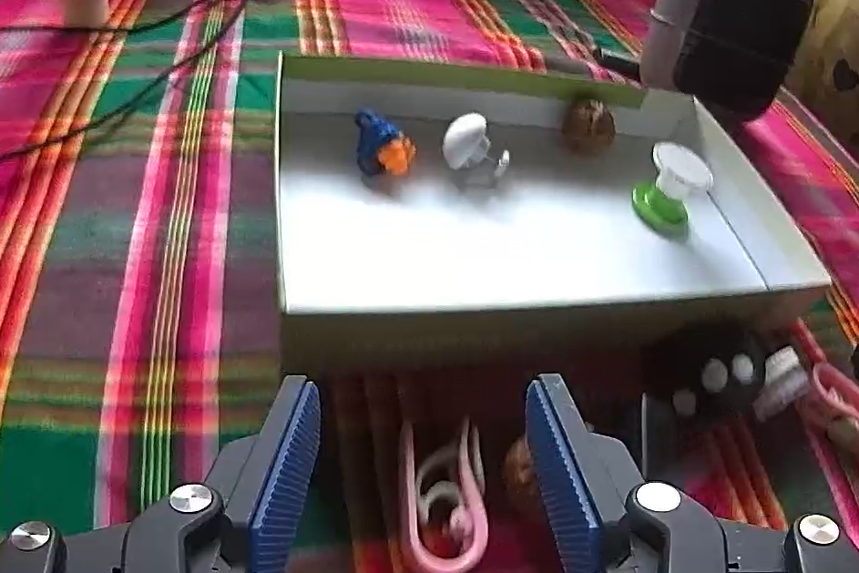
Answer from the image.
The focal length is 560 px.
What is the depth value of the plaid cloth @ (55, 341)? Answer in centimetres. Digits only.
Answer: 16.1
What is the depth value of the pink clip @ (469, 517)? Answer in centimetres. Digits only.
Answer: 13.7
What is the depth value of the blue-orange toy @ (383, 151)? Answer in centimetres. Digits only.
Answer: 23.8
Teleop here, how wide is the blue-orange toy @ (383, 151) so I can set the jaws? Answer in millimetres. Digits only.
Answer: 24
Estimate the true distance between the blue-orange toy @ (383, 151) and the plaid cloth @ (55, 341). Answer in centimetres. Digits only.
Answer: 15.2
